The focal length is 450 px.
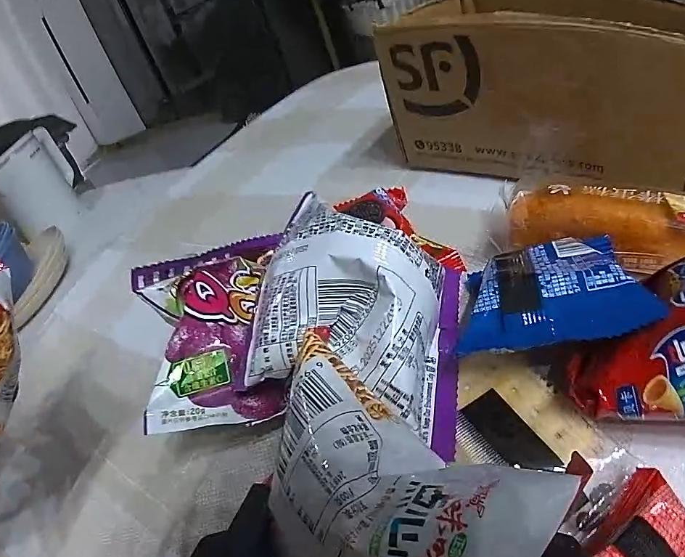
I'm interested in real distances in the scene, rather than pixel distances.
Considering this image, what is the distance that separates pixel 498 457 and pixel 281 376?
72 mm

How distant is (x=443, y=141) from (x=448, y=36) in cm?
7.1

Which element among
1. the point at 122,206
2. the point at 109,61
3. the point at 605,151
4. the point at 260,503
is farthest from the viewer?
the point at 109,61

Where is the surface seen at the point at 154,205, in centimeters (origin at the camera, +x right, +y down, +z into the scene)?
(-18.3, -8.0, 41.0)

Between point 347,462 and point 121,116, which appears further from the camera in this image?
point 121,116

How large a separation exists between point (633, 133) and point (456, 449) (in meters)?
0.177

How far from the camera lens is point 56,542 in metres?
0.163

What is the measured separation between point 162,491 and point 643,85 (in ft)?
0.938

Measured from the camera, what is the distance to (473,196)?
25.2cm

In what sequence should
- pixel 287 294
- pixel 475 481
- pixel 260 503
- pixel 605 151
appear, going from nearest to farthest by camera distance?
1. pixel 475 481
2. pixel 260 503
3. pixel 287 294
4. pixel 605 151

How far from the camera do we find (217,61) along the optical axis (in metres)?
1.933

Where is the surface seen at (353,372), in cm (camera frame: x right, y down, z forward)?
(0.3, 2.4, 11.4)

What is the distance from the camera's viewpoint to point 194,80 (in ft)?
7.158

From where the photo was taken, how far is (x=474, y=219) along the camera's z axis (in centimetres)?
23.6

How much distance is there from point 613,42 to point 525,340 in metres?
0.152

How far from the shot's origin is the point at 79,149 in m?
2.924

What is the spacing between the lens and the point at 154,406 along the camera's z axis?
15.1cm

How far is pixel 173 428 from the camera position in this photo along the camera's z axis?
0.474ft

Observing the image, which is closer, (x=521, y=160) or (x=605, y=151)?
(x=605, y=151)

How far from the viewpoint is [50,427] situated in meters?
0.228

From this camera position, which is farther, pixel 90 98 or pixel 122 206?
pixel 90 98

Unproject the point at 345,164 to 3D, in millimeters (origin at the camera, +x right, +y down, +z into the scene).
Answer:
(1, -87, 331)

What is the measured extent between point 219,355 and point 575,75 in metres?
0.203
